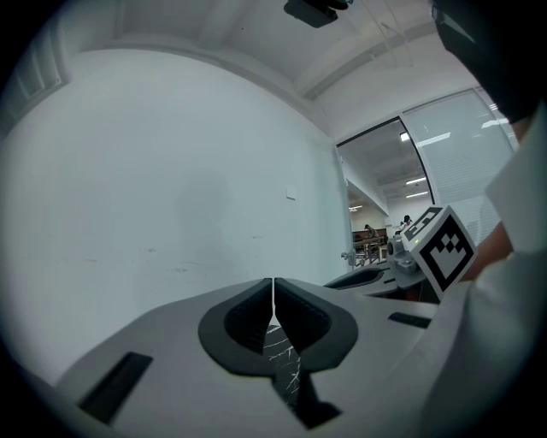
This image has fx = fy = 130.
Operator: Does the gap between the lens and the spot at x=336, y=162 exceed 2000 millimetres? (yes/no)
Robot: no
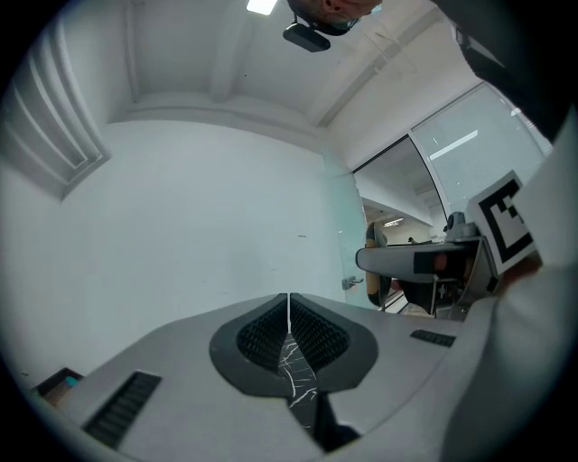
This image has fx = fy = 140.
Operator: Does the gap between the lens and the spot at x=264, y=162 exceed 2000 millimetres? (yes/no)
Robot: no
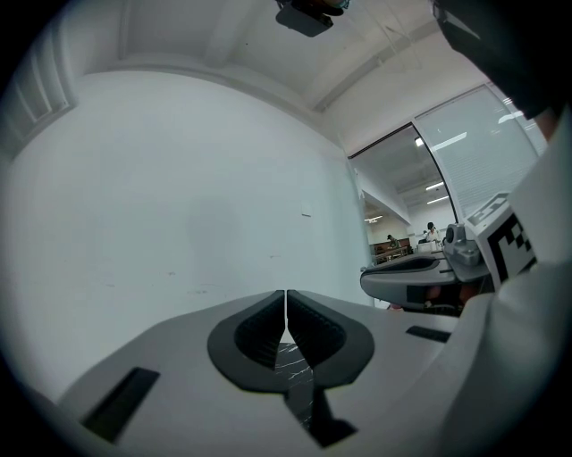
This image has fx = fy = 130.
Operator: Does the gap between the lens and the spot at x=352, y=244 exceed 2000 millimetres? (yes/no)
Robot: no
